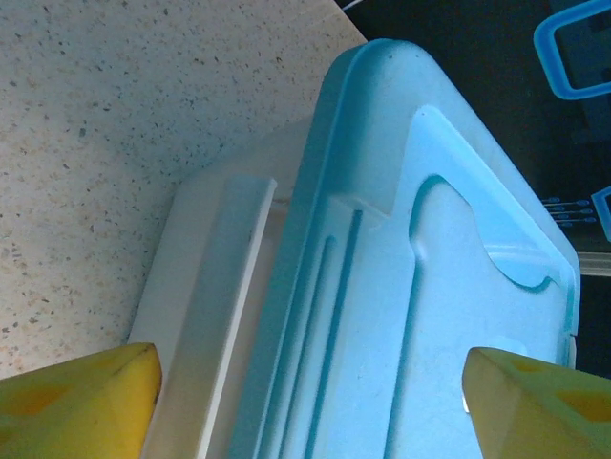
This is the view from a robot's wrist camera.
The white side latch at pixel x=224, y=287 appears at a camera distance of 99 mm.
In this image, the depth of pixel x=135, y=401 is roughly 81 mm.
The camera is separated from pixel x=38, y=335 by 203 mm.
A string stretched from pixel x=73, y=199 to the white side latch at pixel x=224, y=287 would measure 166 mm.
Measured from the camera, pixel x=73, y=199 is 215 mm away.
